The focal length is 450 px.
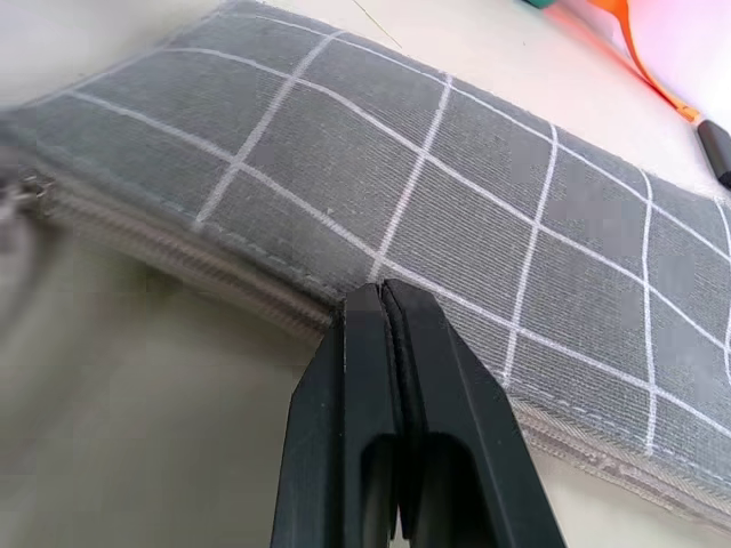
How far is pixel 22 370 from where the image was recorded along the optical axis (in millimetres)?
83

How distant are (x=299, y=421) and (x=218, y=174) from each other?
0.06 meters

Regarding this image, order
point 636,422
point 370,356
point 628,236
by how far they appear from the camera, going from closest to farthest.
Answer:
point 370,356, point 636,422, point 628,236

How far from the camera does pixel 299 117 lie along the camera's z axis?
11.1cm

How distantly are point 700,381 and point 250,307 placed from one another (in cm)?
12.0

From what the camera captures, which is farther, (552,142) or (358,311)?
(552,142)

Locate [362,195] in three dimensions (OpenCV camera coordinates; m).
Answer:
(0.000, -0.019, 0.107)

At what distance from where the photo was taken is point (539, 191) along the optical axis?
13.3 centimetres

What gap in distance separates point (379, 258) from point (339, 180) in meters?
0.02

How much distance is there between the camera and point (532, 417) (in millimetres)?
94

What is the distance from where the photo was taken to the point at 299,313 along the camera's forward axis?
0.09m

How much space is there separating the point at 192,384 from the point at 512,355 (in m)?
0.07

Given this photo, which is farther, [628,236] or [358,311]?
[628,236]

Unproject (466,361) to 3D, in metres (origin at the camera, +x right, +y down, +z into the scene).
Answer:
(0.016, 0.013, 0.067)

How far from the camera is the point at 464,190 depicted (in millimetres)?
121

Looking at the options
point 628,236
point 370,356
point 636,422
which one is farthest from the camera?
point 628,236

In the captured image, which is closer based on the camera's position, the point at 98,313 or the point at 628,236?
the point at 98,313

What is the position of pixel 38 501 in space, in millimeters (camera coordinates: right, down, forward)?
(-53, 37, 73)

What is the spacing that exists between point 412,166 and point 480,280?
35mm

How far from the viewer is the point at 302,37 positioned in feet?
0.42

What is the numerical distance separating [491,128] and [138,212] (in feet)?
0.34

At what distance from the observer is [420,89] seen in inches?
5.31

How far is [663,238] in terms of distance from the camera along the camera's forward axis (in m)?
0.14
